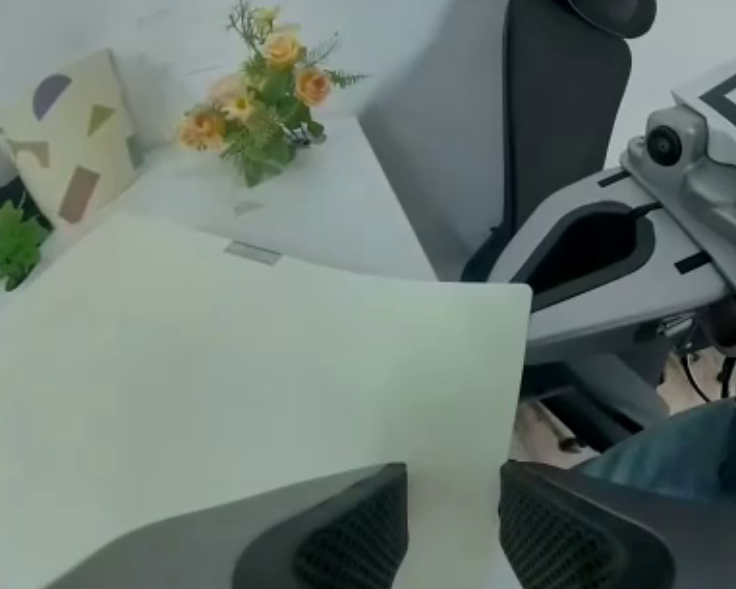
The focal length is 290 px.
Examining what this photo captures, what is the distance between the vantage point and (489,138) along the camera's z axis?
54.2 centimetres

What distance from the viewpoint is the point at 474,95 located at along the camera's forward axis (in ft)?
1.604

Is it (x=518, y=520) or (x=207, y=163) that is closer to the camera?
(x=518, y=520)

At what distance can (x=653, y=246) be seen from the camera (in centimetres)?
7.7

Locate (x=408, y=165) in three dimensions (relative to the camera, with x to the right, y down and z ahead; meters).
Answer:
(0.071, -0.260, 0.564)

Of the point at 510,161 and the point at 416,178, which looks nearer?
the point at 510,161

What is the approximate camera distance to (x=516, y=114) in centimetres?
30.4

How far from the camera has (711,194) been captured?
5.6cm

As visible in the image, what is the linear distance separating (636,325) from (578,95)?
0.457 meters

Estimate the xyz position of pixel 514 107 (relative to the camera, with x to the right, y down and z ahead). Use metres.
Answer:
(0.165, -0.239, 0.298)

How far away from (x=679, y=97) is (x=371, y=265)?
230mm

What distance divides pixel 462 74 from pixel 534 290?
1.794 ft

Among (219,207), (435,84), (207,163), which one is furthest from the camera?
(435,84)

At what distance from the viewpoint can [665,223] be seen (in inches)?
3.04

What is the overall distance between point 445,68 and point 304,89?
33.0 centimetres

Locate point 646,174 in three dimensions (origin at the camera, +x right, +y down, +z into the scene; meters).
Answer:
(0.118, -0.059, 0.087)

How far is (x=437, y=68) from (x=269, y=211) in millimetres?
412

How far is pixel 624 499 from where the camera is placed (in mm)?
41

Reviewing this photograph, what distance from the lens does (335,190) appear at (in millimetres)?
327

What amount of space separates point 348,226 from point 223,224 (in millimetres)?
129

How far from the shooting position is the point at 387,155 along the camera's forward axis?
550 mm

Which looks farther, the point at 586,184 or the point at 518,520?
the point at 586,184

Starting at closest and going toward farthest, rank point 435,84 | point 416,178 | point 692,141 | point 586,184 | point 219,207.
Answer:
point 692,141
point 586,184
point 219,207
point 435,84
point 416,178
